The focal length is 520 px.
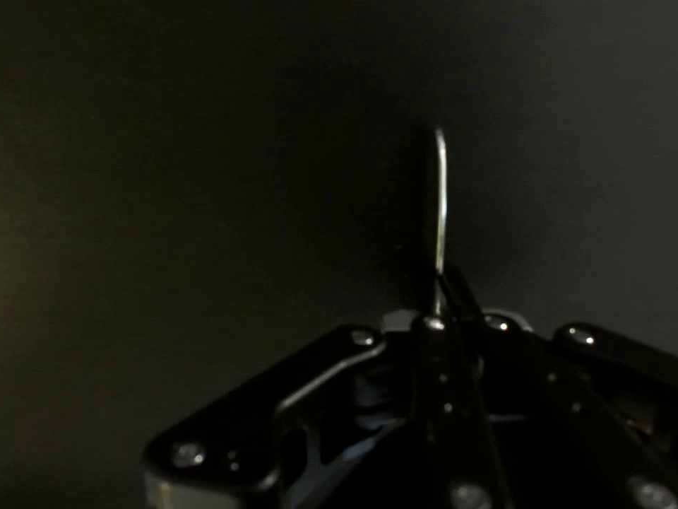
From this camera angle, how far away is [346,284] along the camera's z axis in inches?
7.08

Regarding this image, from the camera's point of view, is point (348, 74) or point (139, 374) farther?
point (139, 374)

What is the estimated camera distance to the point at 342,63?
16.0 centimetres

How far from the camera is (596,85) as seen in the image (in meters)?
0.160

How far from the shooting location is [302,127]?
0.542ft

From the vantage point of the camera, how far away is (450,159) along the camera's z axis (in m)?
0.167

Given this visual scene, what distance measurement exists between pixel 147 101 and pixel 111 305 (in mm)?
72

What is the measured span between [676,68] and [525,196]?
58 mm

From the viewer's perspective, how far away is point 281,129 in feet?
0.543

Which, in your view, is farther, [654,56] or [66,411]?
[66,411]

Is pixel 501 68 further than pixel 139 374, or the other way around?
pixel 139 374

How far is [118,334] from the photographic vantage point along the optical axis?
187 millimetres

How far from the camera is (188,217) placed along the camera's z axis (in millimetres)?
174

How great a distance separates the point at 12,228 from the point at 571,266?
0.624ft

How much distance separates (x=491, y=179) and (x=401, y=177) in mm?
29

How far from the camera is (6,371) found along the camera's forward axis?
0.192m

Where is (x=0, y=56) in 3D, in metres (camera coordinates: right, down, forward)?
(-0.104, -0.061, 0.161)

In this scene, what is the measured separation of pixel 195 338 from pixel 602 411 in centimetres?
13.8

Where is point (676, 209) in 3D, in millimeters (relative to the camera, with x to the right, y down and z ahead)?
(112, -15, 170)

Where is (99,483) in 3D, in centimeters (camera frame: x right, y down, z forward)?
(-9.4, 9.0, 20.5)

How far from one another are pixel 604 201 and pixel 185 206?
0.455 feet
